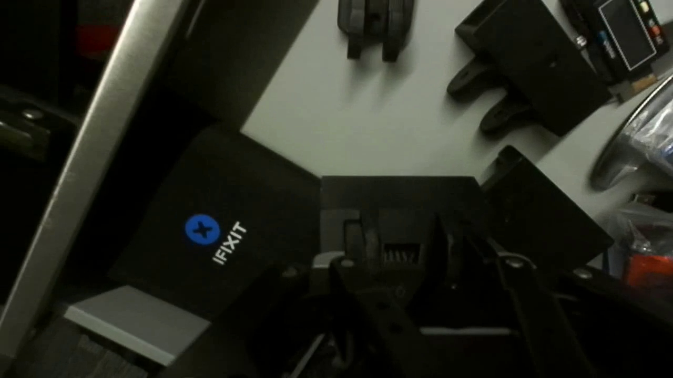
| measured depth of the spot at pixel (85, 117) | 18 cm |
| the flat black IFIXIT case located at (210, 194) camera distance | 23 cm |
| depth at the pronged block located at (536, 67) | 19 cm |
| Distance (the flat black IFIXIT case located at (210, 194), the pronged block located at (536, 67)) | 19 cm |
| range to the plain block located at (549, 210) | 22 cm |
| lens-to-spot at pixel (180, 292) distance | 26 cm |
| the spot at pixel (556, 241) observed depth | 23 cm |
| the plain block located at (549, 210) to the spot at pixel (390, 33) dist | 13 cm |
